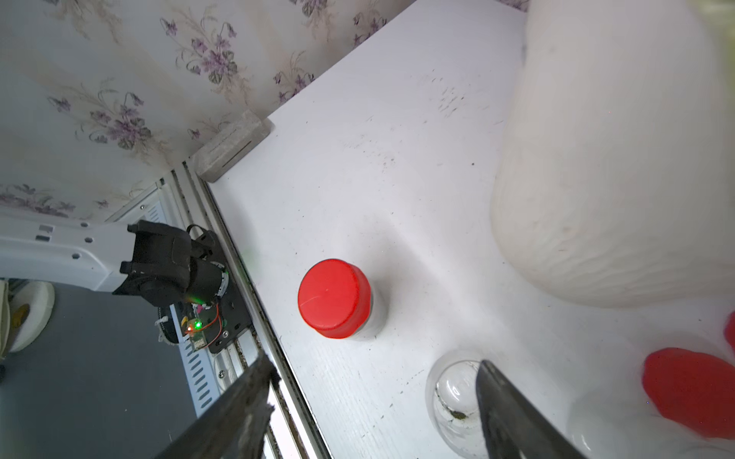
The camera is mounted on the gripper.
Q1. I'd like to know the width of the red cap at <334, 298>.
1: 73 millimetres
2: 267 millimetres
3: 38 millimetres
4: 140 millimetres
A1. 1

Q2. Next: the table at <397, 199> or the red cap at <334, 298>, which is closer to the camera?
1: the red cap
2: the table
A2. 1

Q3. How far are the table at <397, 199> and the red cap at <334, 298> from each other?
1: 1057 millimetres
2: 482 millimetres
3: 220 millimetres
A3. 3

